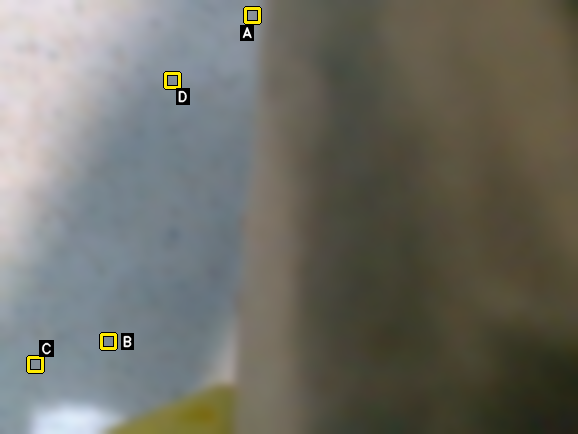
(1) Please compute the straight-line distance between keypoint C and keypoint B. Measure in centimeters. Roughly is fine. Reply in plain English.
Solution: It comes to 4 cm.
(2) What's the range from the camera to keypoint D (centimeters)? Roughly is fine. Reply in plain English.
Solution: 28 cm, roughly.
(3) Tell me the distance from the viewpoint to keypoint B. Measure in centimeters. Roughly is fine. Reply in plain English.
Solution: That's 29 cm.
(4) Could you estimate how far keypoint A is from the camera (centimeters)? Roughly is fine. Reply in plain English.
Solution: About 29 cm.
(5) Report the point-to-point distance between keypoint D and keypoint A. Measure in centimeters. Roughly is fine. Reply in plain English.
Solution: I get 5 cm.
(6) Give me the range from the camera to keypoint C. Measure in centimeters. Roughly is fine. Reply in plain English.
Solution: Depth: 28 cm.
